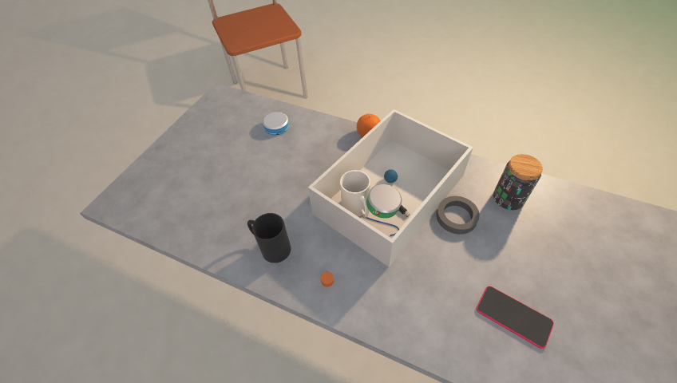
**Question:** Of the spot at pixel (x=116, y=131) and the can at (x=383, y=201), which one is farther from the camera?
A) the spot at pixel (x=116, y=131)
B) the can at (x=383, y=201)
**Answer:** A

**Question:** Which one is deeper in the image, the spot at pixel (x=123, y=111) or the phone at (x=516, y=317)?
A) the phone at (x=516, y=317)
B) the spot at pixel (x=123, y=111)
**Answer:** B

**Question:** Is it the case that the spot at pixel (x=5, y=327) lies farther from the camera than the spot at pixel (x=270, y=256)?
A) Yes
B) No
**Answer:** A

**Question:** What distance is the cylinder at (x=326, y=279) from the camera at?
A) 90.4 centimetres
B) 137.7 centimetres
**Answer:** A

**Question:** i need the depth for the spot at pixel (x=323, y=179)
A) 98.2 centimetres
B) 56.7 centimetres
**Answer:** A

